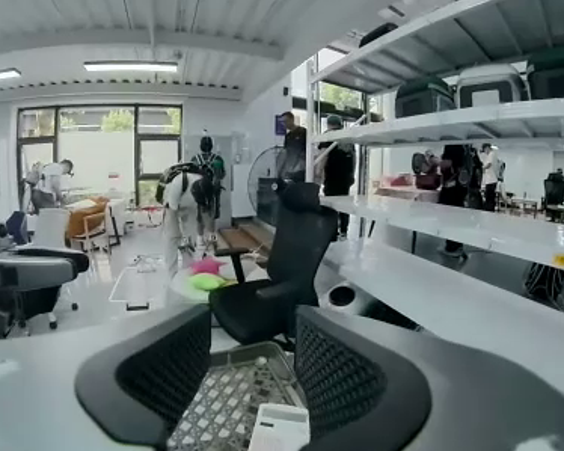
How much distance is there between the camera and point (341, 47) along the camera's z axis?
516.9cm

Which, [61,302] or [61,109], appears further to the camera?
[61,109]

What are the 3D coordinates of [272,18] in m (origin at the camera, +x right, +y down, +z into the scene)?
(-0.047, -2.209, 1.867)

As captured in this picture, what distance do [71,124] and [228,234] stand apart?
150.45 inches

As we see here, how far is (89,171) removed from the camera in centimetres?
338.3

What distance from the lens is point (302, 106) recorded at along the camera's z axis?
5.090 meters

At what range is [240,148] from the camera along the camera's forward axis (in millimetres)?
4282

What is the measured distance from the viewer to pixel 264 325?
1.106m

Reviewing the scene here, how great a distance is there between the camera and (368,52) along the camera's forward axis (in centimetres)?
91.9

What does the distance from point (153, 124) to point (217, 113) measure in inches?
52.98

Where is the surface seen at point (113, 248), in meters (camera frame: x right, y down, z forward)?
(-2.562, 0.415, 2.964)

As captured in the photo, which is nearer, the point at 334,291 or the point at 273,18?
the point at 334,291

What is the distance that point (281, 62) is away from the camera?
265.1cm

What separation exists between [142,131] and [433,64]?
465.1 centimetres

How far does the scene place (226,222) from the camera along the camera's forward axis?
14.126ft

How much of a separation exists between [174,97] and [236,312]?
14.236 feet

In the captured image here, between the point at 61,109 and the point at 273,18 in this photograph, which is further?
the point at 61,109

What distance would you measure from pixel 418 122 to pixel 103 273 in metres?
3.161

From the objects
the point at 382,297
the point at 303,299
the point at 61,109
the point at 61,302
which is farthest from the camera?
the point at 61,109

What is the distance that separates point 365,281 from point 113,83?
487.6 cm

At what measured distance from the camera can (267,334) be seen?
1085mm

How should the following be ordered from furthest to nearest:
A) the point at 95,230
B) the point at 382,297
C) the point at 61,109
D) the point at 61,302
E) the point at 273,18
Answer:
1. the point at 61,109
2. the point at 95,230
3. the point at 273,18
4. the point at 61,302
5. the point at 382,297

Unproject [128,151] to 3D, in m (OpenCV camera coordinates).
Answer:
(-2.988, -1.401, 3.694)
